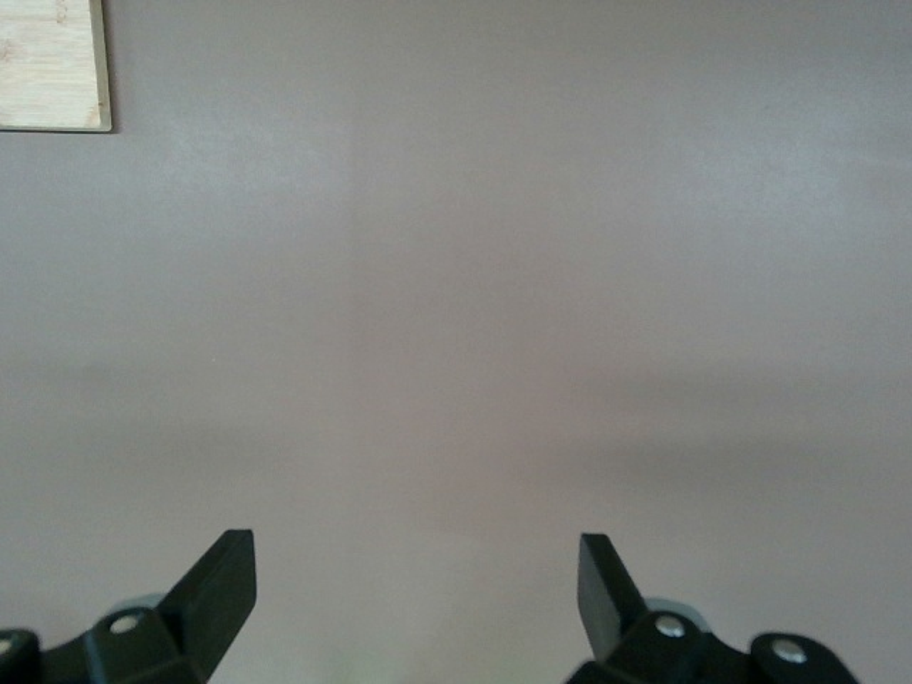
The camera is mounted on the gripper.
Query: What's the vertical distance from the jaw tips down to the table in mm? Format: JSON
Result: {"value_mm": 398}
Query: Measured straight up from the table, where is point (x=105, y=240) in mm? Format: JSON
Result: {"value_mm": 0}
